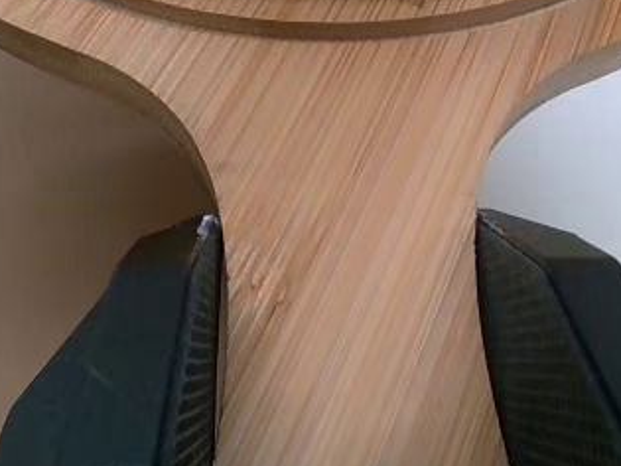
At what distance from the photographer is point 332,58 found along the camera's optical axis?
0.109 m

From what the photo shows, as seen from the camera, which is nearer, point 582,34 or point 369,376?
point 369,376

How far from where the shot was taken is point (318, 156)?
102 mm

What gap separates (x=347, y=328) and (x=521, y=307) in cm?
2.1

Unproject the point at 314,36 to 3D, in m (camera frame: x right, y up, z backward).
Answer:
(0.001, 0.029, -0.110)

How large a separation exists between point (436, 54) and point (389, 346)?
0.044m

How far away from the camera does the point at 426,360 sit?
0.090 meters

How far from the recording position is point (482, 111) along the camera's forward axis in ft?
0.347

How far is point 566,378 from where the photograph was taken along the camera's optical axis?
70 mm

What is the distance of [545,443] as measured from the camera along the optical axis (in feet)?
0.249

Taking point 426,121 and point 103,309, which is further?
point 426,121

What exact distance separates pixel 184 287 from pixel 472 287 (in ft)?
0.120

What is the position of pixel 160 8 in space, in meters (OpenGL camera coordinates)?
(-0.022, 0.033, -0.111)

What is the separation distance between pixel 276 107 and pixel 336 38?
0.015 metres

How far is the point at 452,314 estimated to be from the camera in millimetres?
93

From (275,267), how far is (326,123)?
22 mm

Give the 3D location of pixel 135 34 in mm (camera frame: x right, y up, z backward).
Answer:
(-26, 29, -111)

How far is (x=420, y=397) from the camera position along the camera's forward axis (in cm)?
8.9

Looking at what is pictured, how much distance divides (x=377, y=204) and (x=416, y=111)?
16mm

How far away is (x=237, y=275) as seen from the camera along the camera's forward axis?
0.310 feet

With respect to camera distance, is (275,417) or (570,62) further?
(570,62)
